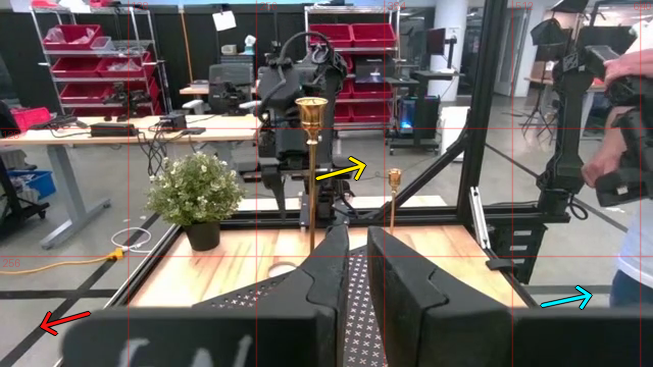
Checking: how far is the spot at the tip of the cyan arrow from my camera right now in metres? 1.92 meters
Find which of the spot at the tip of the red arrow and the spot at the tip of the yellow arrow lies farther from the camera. the spot at the tip of the yellow arrow
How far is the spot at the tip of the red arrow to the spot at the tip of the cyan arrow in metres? 3.02 meters
